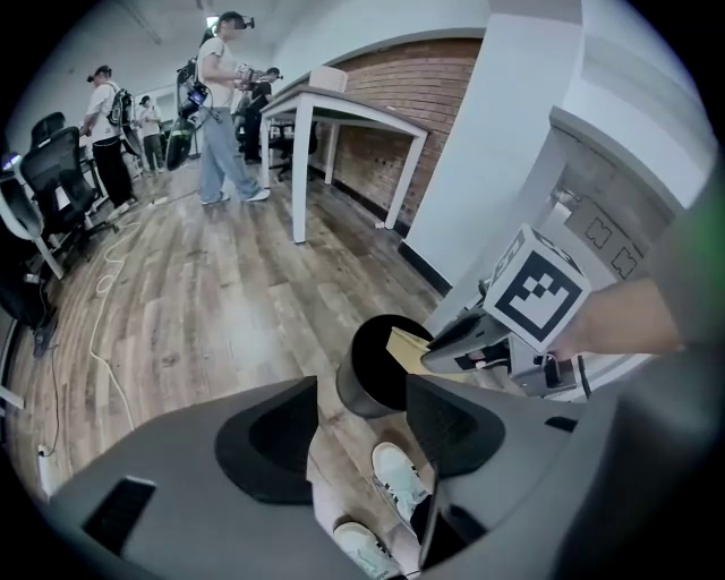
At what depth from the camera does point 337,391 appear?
0.49m

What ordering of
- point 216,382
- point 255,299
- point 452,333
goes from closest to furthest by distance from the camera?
point 452,333, point 216,382, point 255,299

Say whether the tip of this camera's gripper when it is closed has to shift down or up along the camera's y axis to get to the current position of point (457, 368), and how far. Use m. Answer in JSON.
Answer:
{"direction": "down", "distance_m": 0.036}

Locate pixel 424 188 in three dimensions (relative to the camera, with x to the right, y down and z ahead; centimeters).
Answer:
(41.5, -68.1, 99.0)

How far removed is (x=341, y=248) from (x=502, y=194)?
844 millimetres

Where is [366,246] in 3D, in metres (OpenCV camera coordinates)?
(0.036, -0.292, 1.066)

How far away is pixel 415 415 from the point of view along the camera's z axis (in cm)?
7.9

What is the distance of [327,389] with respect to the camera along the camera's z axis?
496 mm

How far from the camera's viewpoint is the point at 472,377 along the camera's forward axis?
61.5cm

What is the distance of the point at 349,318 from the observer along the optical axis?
2.253 ft

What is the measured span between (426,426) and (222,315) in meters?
0.76

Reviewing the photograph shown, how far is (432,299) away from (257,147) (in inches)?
136.15

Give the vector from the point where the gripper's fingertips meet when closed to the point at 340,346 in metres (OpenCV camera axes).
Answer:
(-0.081, 0.141, 0.492)

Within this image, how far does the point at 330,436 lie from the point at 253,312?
51.6 cm

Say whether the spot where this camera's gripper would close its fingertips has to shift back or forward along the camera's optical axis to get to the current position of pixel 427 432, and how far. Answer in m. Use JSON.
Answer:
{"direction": "back", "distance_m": 0.044}

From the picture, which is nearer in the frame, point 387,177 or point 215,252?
point 215,252

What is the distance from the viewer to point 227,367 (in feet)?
1.49

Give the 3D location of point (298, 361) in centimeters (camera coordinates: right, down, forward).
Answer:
(-20.6, 23.1, 53.0)

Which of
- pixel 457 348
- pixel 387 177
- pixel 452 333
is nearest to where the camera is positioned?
pixel 457 348

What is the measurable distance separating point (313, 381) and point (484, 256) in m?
0.40

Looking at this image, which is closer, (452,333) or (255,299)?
(452,333)

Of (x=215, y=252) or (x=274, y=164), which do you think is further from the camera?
(x=274, y=164)

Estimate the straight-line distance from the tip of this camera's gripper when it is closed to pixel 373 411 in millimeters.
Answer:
332

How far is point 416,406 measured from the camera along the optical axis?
79mm

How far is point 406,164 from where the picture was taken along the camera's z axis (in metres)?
0.95

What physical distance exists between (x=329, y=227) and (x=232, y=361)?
3.196 ft

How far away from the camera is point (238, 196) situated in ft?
4.11
